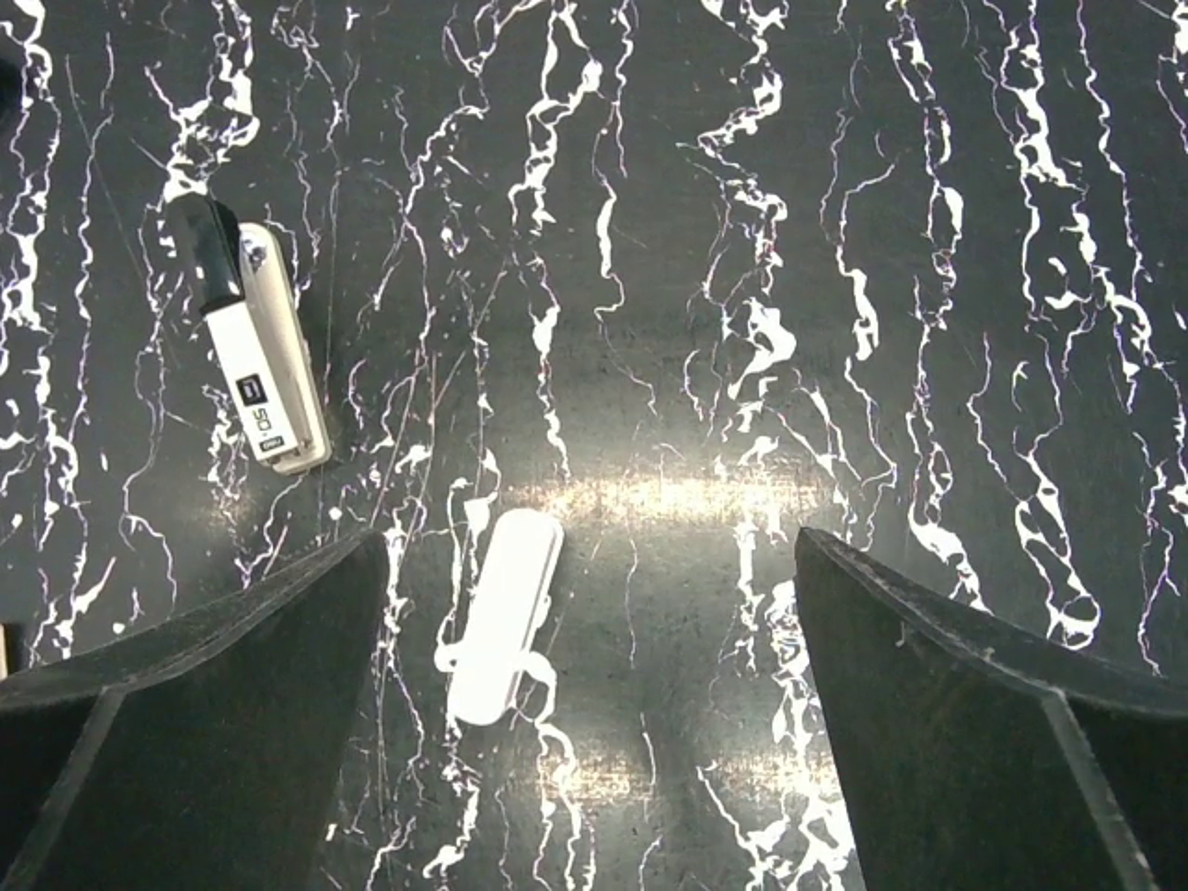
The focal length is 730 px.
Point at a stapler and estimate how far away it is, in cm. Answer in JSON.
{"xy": [232, 258], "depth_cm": 38.5}
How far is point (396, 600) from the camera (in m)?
0.394
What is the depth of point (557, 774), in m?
0.374
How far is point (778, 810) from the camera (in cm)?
36.4
